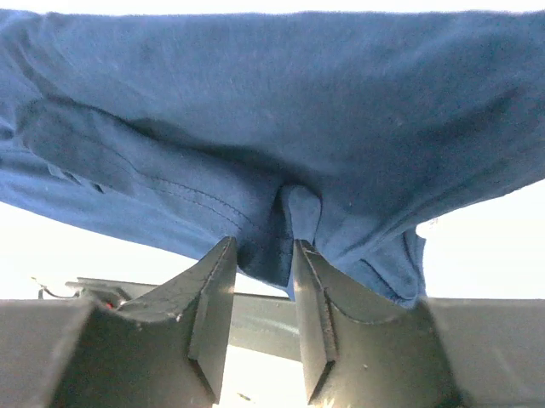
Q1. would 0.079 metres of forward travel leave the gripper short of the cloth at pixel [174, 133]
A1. no

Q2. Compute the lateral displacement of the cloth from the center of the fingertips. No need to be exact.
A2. The left/right displacement of the cloth relative to the tool tip is 0.05 metres left.

